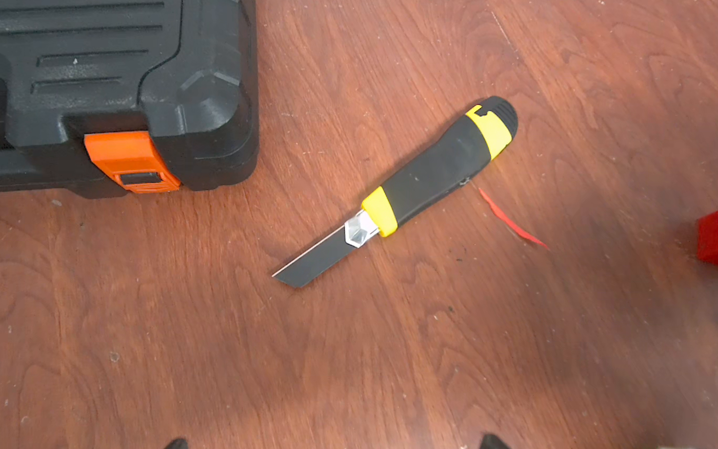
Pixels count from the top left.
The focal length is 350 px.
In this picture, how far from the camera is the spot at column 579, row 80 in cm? ~32.0 cm.
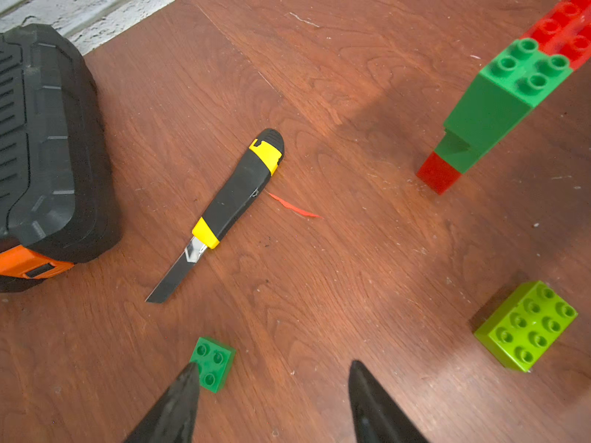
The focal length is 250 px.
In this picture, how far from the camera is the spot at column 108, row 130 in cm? ~31.3 cm.
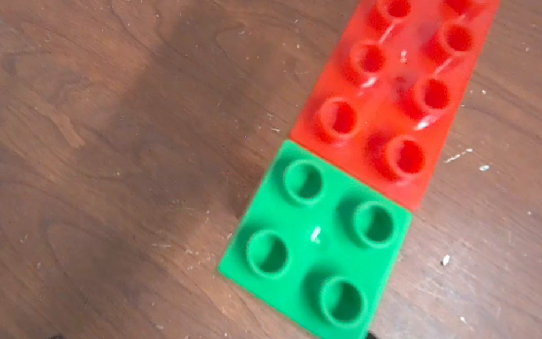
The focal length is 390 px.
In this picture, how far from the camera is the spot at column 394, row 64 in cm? ~10.0 cm.
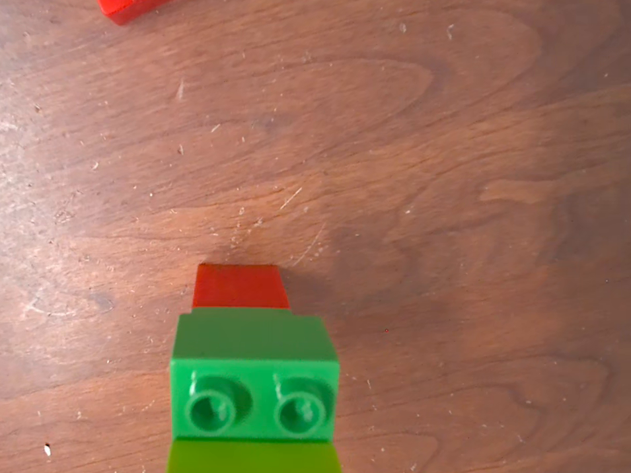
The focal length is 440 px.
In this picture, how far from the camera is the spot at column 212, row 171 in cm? ~16.3 cm.
